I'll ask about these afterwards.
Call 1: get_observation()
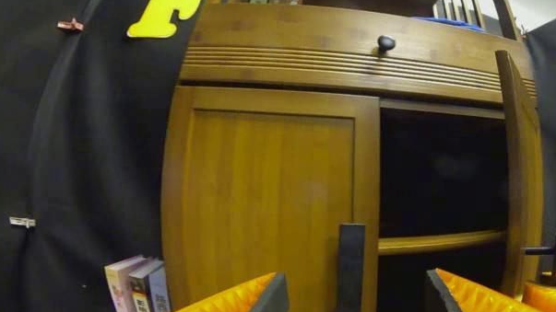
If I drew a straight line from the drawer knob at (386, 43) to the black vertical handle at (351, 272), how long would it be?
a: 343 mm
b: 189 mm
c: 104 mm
a: 343 mm
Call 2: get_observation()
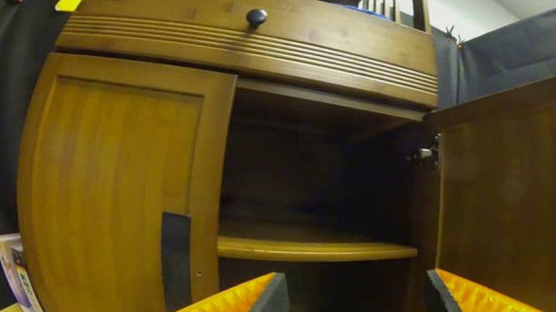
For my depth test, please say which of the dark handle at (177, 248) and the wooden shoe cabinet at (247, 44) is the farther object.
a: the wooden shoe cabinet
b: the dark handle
a: the wooden shoe cabinet
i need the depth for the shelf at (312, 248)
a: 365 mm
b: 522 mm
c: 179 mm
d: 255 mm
a: 365 mm
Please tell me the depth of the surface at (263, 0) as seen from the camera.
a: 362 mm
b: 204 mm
a: 362 mm
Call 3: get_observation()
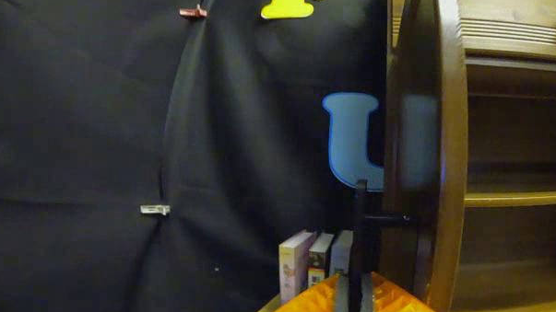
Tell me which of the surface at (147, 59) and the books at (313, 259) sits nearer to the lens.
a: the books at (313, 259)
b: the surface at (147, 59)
a: the books at (313, 259)
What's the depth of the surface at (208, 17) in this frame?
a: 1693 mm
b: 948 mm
b: 948 mm
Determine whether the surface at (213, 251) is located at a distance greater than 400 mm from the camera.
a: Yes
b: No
a: Yes
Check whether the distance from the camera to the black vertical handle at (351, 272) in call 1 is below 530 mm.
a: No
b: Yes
b: Yes
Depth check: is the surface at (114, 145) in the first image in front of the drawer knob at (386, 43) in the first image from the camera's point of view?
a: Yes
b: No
b: No
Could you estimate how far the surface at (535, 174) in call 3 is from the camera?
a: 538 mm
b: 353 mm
a: 538 mm
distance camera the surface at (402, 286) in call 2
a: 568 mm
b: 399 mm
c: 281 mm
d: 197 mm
b: 399 mm
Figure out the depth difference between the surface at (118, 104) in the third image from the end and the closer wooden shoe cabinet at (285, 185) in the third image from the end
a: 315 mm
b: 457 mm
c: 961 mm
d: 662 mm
b: 457 mm
